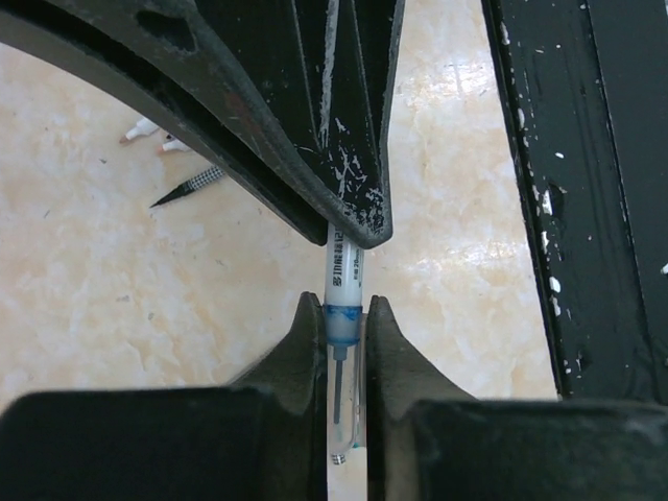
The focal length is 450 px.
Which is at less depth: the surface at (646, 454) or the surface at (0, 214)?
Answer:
That would be the surface at (646, 454).
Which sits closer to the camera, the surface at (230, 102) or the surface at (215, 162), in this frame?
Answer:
The surface at (230, 102) is closer.
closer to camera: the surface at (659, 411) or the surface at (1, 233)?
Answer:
The surface at (659, 411) sits closer.
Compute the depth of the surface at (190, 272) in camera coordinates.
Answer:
The surface at (190, 272) sits about 34.9 centimeters away.
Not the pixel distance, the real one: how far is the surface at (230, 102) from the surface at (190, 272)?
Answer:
Looks like 28.3 centimeters.
